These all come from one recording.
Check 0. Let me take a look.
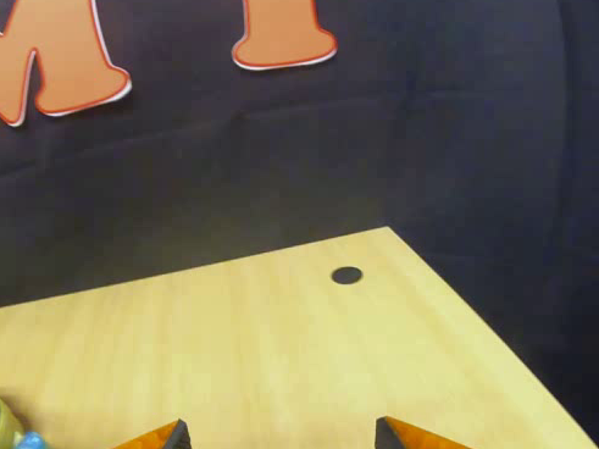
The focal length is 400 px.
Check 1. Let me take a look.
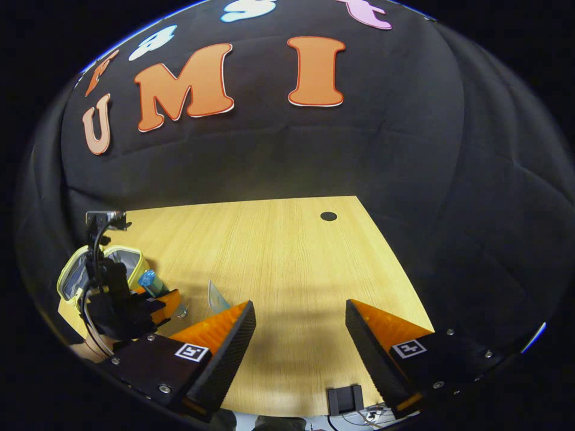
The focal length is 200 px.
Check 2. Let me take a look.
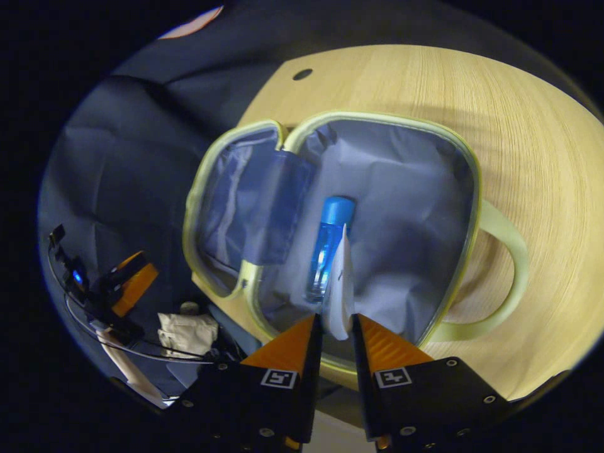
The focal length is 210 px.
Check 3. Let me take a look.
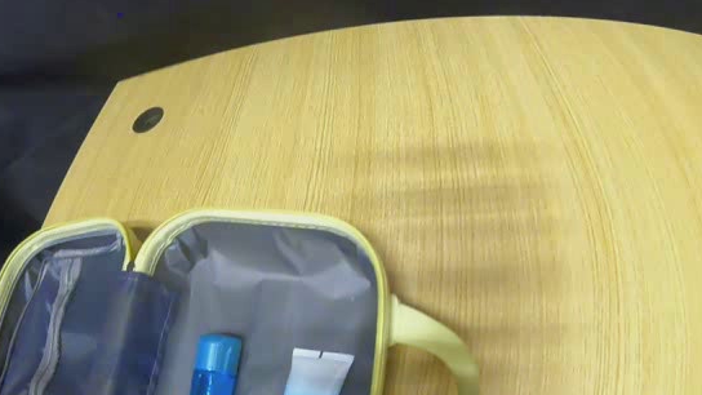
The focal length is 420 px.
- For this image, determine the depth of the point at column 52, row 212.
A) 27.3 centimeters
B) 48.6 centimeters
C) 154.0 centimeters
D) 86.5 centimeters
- B
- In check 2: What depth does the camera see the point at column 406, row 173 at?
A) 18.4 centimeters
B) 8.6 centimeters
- A
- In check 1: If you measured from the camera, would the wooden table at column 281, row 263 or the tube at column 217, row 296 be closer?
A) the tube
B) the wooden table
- A
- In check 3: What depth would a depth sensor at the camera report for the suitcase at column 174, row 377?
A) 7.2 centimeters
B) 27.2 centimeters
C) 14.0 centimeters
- B
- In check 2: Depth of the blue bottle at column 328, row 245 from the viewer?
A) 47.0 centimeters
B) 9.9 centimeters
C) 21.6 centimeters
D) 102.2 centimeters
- C
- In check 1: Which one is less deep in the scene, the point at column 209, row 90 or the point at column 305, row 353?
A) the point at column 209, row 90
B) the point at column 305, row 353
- B
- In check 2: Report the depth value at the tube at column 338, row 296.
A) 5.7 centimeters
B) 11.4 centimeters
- B
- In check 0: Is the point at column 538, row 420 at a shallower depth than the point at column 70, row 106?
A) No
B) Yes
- B
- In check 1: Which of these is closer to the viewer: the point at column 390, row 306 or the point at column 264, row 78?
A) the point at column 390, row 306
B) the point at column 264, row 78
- A
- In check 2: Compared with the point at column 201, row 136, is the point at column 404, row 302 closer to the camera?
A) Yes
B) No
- A
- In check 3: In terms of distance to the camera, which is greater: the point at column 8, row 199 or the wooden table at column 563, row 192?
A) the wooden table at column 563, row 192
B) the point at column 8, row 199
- B
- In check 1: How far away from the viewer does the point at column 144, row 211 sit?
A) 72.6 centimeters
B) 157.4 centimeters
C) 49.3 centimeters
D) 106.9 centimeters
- A
